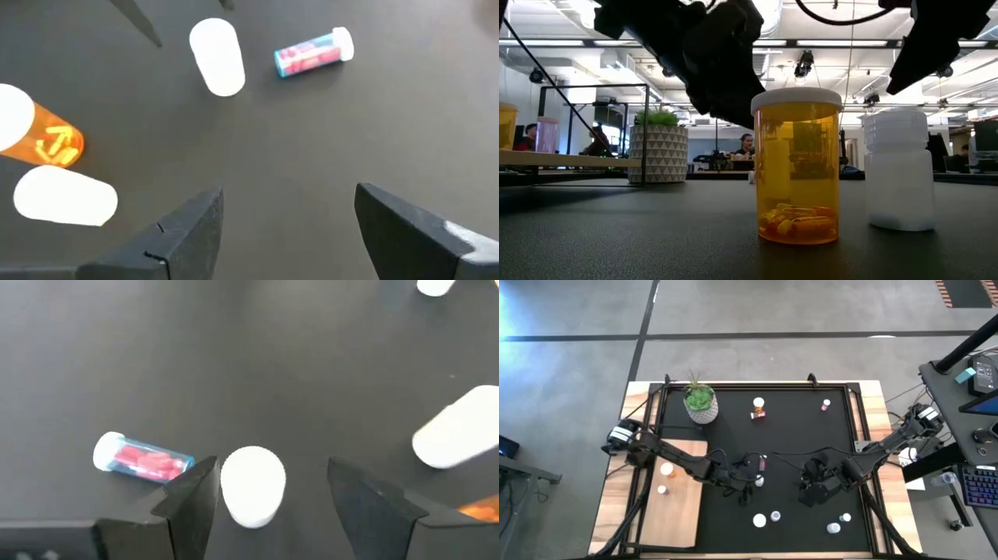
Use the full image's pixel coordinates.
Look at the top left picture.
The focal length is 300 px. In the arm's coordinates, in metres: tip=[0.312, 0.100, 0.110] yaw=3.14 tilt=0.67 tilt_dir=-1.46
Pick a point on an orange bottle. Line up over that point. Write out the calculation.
Orange bottle: pixel (32, 132)
Going straight down, the gripper lands at: (297, 223)
Error right in the picture ≈ -0.172 m
Error up in the picture ≈ 0.055 m
Picture right, in the arm's axes = (cos(yaw), sin(yaw)) = (cos(3.14), sin(3.14)) = (-1.000, 0.002)
Picture up, in the arm's axes = (-sin(yaw), cos(yaw)) = (-0.002, -1.000)
Move = error right * picture right + error up * picture up = -0.172 * (-1.000, 0.002) + 0.055 * (-0.002, -1.000) = (0.172, -0.055) m
New position = tip + move = (0.312, 0.100) + (0.172, -0.055) = (0.484, 0.045) m
Distance to move = sqrt(0.172^2 + (-0.055)^2) = 0.181 m
Lined up before the move (within 0.02 m)? 0.181 >= 0.02, so no
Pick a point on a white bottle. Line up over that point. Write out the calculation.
White bottle: pixel (64, 197)
Going straight down, the gripper lands at: (297, 223)
Error right in the picture ≈ -0.142 m
Error up in the picture ≈ 0.013 m
Picture right, in the arm's axes = (cos(yaw), sin(yaw)) = (cos(3.14), sin(3.14)) = (-1.000, 0.002)
Picture up, in the arm's axes = (-sin(yaw), cos(yaw)) = (-0.002, -1.000)
Move = error right * picture right + error up * picture up = -0.142 * (-1.000, 0.002) + 0.013 * (-0.002, -1.000) = (0.142, -0.013) m
New position = tip + move = (0.312, 0.100) + (0.142, -0.013) = (0.454, 0.087) m
Distance to move = sqrt(0.142^2 + (-0.013)^2) = 0.143 m
Lined up before the move (within 0.02 m)? 0.143 >= 0.02, so no
